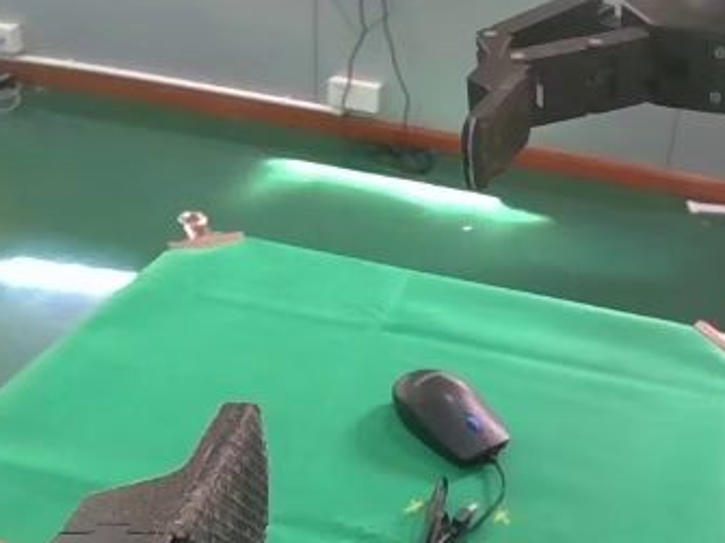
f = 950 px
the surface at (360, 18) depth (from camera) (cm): 313
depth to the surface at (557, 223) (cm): 277
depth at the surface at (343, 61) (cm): 322
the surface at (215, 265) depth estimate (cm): 95
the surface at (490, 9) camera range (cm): 297
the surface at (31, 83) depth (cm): 365
